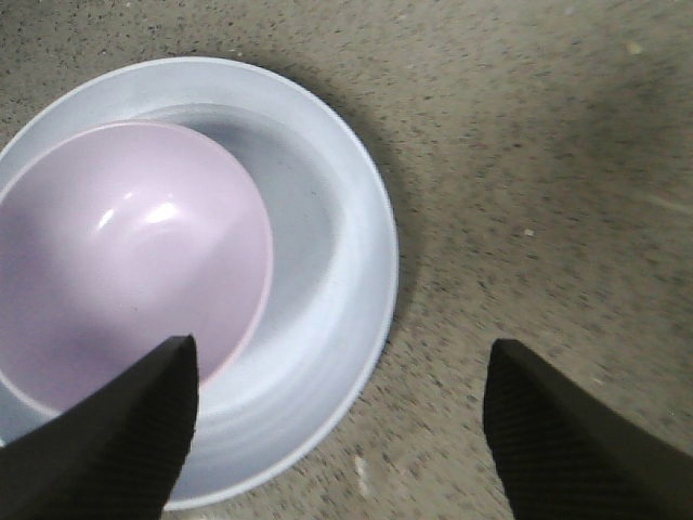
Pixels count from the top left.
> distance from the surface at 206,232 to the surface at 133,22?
15.4 centimeters
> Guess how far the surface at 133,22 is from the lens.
33.5 centimeters
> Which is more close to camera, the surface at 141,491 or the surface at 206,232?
the surface at 141,491
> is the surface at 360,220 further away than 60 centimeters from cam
nope
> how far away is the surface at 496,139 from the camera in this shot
29.5 centimeters
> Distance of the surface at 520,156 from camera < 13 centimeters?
nope
